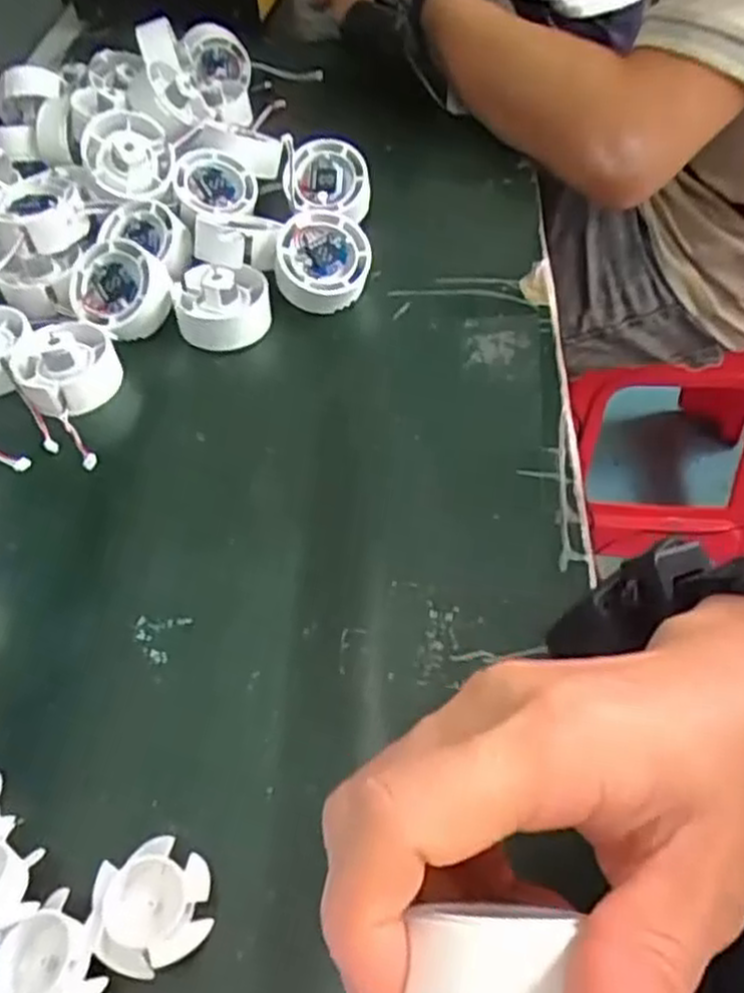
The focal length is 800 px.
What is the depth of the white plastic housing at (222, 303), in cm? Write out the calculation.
Edge pixels: (173, 308), (271, 308)
Real span ≈ 5.6 cm
Span in the image = 271 - 173 = 98 px
Depth = focal length * real span / span in the image = 800 * 5.6 / 98 = 45.7 cm
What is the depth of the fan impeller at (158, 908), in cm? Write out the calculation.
Edge pixels: (151, 839), (151, 980)
Real span ≈ 4.8 cm
Span in the image = 980 - 839 = 141 px
Depth = focal length * real span / span in the image = 800 * 4.8 / 141 = 27.2 cm
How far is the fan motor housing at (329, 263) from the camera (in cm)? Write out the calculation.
Edge pixels: (322, 211), (322, 315)
Real span ≈ 6.2 cm
Span in the image = 315 - 211 = 104 px
Depth = focal length * real span / span in the image = 800 * 6.2 / 104 = 47.7 cm
